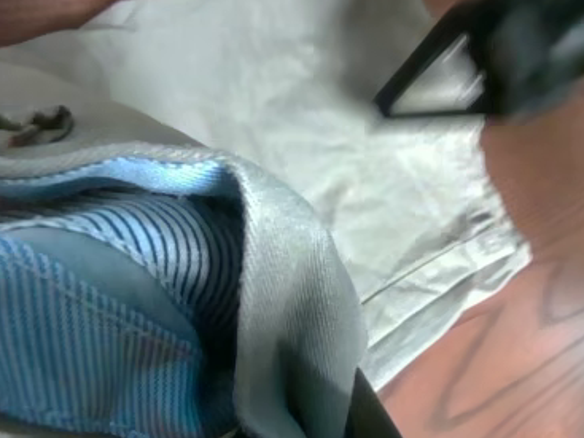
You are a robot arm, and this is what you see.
Prompt: Please tell me the depth of the spot at column 408, row 215 as seen from the camera.
Response: approx. 14.8 inches

Prompt: Give the 3D distance separating the spot at column 403, row 69 and the spot at column 560, row 107.
Response: approx. 10.2 inches

Prompt: Tell me the distance from the viewpoint to the spot at column 438, row 46.
Response: approx. 11.2 inches

Prompt: What depth does the camera see the spot at column 280, row 398 at?
Response: approx. 3.1 inches

Prompt: What's the depth of the spot at column 417, row 303 in this frame?
Response: approx. 14.5 inches

Prompt: how about the spot at column 560, row 107, is it farther than 41 inches from the camera
Yes or no?
Response: no

Prompt: The spot at column 403, row 69 closer than 5 inches to the lens? Yes or no?
Response: no

Prompt: Checking: how far is the spot at column 463, row 137 from my camera right now?
Response: approx. 16.2 inches

